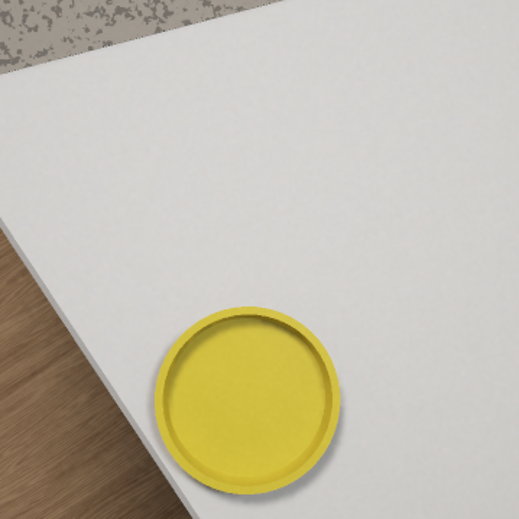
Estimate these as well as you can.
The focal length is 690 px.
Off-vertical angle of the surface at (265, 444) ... 90 degrees
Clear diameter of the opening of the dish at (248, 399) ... 4.6 cm
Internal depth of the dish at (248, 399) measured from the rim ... 0.6 cm
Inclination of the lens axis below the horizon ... 84 degrees
